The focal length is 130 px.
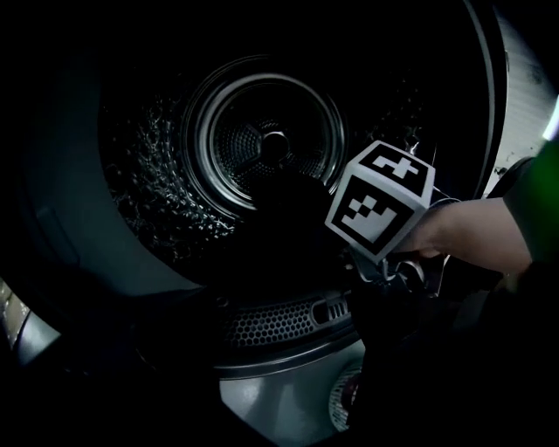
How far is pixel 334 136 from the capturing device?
0.415m

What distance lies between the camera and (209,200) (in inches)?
15.91

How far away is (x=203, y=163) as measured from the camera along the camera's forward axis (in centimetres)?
35.5

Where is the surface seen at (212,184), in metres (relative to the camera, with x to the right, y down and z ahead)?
(-0.231, -0.126, 0.395)

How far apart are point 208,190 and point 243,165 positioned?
143 millimetres

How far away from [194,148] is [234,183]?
17.0 centimetres

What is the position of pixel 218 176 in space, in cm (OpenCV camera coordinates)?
(-21.2, -15.3, 39.9)

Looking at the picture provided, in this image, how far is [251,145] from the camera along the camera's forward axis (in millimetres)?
386

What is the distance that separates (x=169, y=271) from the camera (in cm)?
9.9

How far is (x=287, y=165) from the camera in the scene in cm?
45.4

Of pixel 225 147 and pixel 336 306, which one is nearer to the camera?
pixel 336 306

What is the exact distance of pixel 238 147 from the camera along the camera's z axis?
37.9 centimetres

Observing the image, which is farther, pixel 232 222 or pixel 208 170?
pixel 232 222

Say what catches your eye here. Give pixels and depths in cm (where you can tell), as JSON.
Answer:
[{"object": "perforated grille", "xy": [279, 321], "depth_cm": 12.9}, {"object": "drum", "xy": [157, 158]}]

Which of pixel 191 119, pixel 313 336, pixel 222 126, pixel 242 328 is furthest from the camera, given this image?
pixel 222 126

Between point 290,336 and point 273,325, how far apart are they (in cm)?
2.6

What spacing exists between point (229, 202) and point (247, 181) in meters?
0.100

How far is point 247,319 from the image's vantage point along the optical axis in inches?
4.74
